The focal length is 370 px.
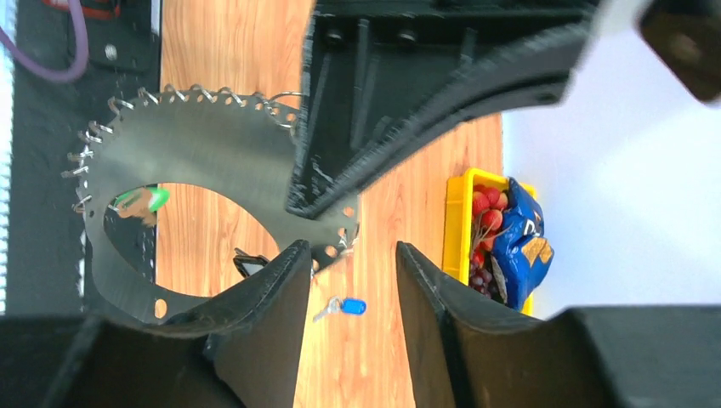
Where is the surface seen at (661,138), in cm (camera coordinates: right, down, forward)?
(53.4, -11.2, 63.2)

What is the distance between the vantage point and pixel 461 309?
0.074 m

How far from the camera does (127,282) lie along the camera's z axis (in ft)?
0.605

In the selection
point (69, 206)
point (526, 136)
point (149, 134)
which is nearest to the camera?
point (149, 134)

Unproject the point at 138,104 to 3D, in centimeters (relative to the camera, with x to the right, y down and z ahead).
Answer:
(-11.8, -5.2, 19.6)

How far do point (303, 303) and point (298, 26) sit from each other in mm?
492

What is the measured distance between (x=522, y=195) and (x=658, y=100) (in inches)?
10.94

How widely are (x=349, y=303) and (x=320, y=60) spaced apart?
45.7cm

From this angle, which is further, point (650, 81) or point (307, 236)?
point (650, 81)

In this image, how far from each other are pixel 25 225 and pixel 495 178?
68.6 centimetres

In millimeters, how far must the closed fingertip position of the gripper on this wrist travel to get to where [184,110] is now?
110

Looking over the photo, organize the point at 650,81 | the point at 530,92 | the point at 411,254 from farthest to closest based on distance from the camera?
the point at 650,81 → the point at 530,92 → the point at 411,254

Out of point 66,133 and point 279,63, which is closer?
point 66,133

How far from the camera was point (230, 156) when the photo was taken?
0.171 meters

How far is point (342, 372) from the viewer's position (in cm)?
54.4

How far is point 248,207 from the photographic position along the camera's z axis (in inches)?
6.52

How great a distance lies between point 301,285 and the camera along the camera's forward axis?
11.7 centimetres

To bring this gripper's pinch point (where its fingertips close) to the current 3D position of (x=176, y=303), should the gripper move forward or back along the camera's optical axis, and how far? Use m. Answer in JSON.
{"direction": "forward", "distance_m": 0.025}

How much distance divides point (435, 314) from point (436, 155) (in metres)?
0.643

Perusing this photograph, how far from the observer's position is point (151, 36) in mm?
398

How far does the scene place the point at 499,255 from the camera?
67.7 centimetres

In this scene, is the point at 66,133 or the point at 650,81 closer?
the point at 66,133

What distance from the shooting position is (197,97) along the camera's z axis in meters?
0.183

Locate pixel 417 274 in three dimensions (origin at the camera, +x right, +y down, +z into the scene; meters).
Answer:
(0.017, 0.020, 0.102)

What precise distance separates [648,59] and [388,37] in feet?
2.463

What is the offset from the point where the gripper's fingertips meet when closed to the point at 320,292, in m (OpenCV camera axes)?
(-0.046, 0.113, 0.377)

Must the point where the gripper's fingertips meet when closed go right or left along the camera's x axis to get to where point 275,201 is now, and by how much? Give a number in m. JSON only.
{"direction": "left", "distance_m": 0.029}
